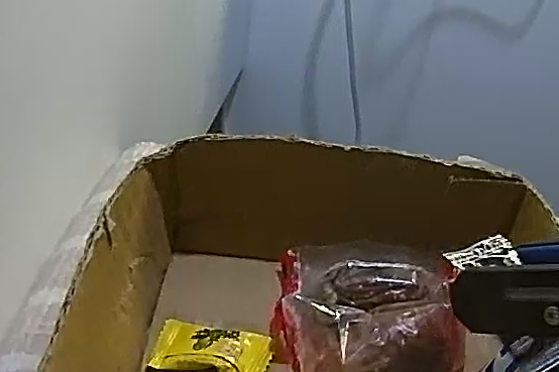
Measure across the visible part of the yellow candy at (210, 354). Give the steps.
Actual size ≈ 4.8 cm
Edge pixels: (150, 345), (270, 364)
Size in the image = sqrt((270 - 150)^2 + (364 - 345)^2) = 121 px
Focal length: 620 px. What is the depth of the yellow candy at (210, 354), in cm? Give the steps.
Depth = focal length * actual size / size in the image = 620 * 4.8 / 121 = 24.6 cm
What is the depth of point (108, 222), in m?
0.214
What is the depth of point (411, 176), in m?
0.262
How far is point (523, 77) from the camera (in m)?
0.699
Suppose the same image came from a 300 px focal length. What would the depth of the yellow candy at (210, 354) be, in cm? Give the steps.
Depth = focal length * actual size / size in the image = 300 * 4.8 / 121 = 11.9 cm
